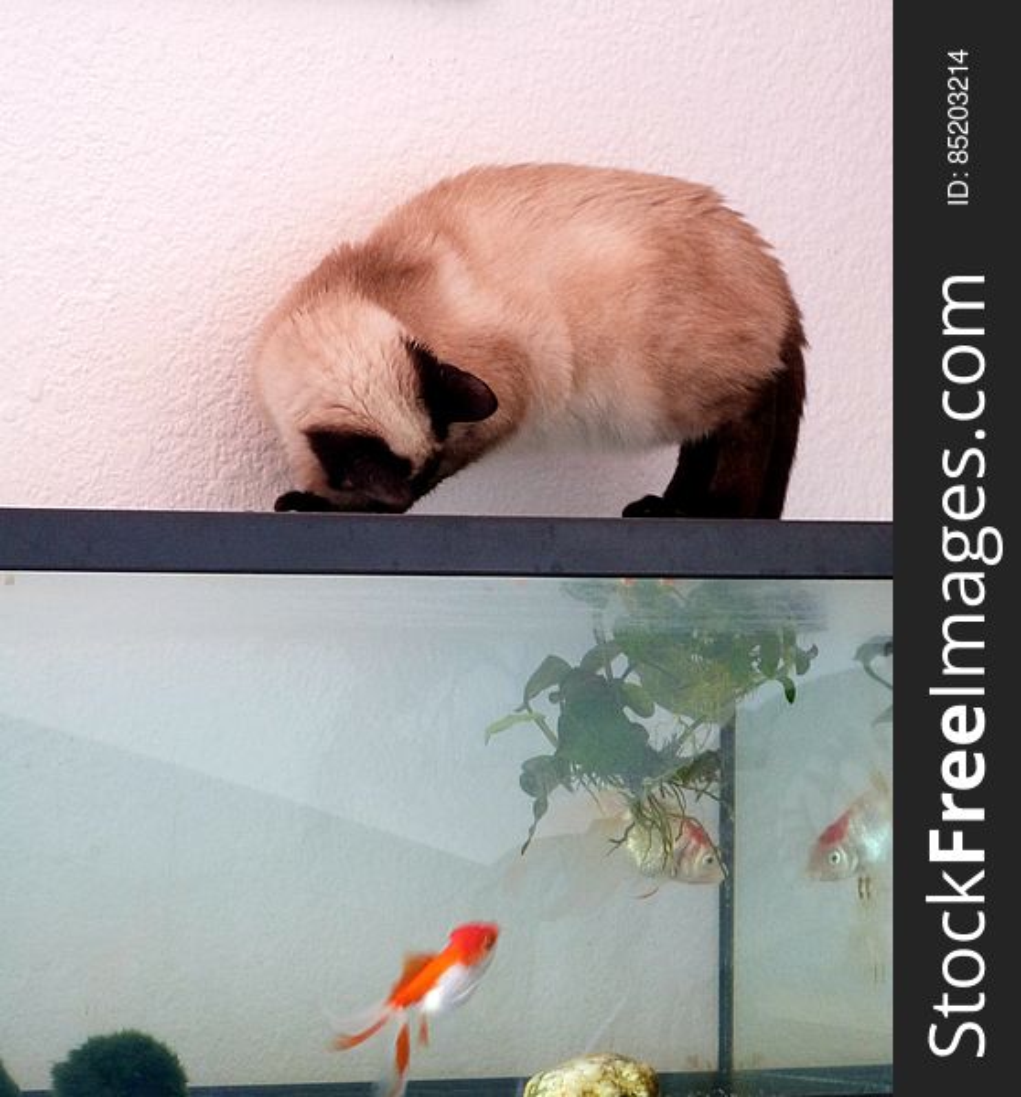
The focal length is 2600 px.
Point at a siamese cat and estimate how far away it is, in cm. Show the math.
Location: (540, 340)
Edges: (260, 357), (798, 330)
Span in the image = √((798 - 260)² + (357 - 330)²) = 539 px
Real span ≈ 37.3 cm
Distance from the camera = focal length × real span / span in the image = 2600 × 37.3 / 539 = 179.9 cm
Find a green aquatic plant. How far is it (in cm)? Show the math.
Location: (654, 682)
Edges: (522, 847), (789, 587)
Span in the image = √((789 - 522)² + (847 - 587)²) = 373 px
Real span ≈ 23.3 cm
Distance from the camera = focal length × real span / span in the image = 2600 × 23.3 / 373 = 162.4 cm
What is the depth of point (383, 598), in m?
1.593
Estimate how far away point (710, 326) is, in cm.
178.9
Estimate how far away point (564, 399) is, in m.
1.815
